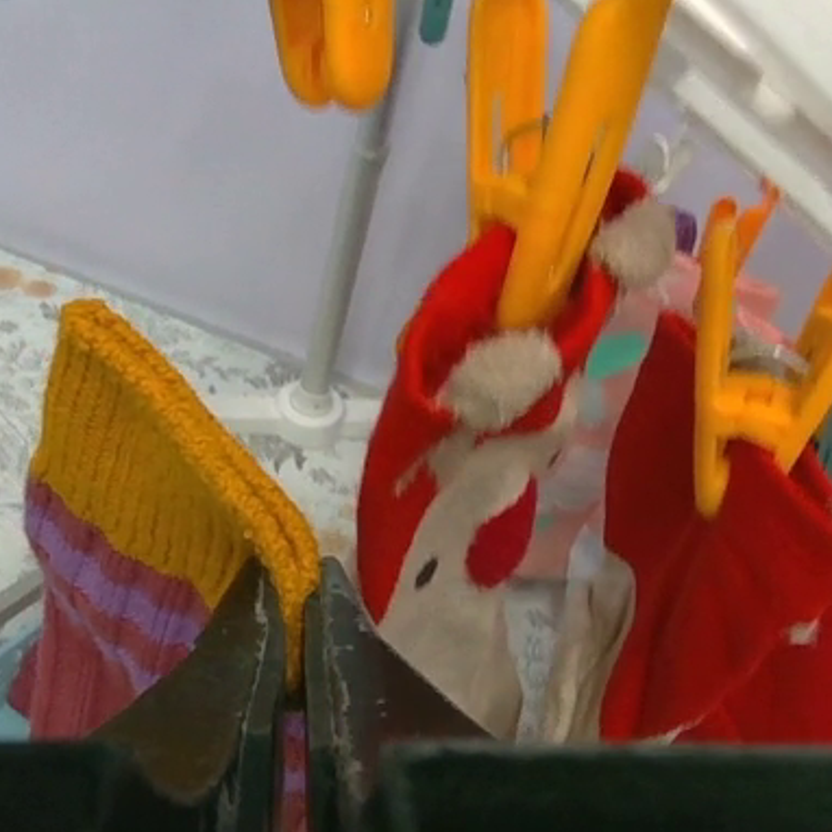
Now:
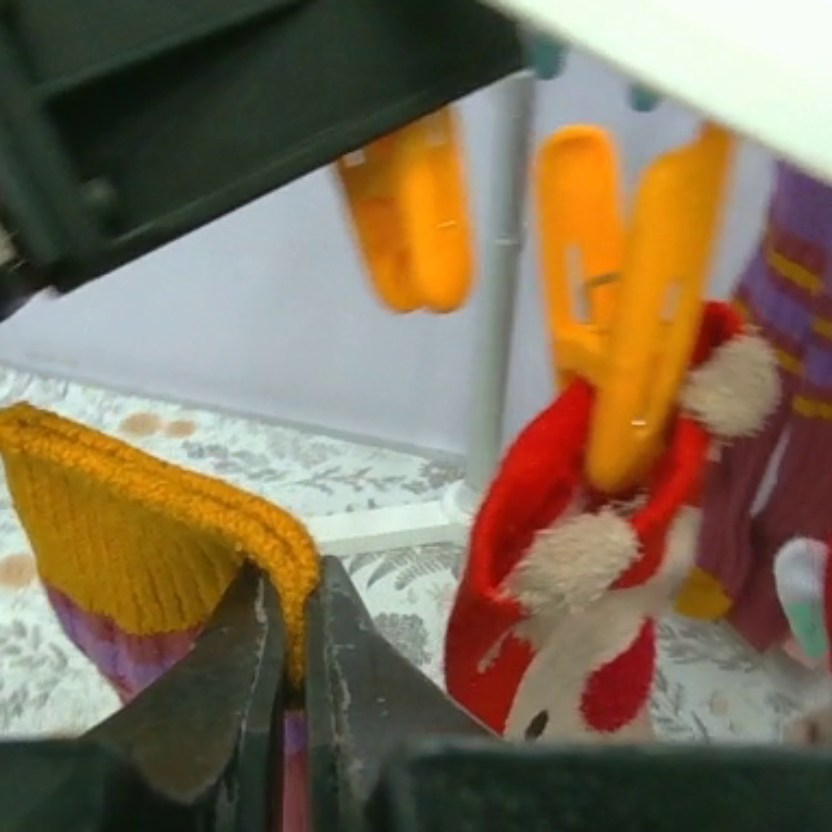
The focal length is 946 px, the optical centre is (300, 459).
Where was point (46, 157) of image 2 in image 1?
out of view
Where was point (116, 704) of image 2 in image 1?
out of view
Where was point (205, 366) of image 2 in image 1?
[74, 232]
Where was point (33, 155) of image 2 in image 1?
out of view
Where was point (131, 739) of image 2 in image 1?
on the gripper
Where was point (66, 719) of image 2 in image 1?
out of view
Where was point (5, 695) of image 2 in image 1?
out of view
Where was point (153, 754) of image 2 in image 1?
on the gripper
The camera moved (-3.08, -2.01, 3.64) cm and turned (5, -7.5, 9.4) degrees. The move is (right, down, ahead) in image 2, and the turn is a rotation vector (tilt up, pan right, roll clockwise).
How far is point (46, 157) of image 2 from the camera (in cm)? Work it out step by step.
In image 1: out of view, so can't triangulate
Depth by eye ~ 12.1 cm
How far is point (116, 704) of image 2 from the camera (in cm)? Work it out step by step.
In image 1: out of view, so can't triangulate
Depth by eye ~ 63.7 cm
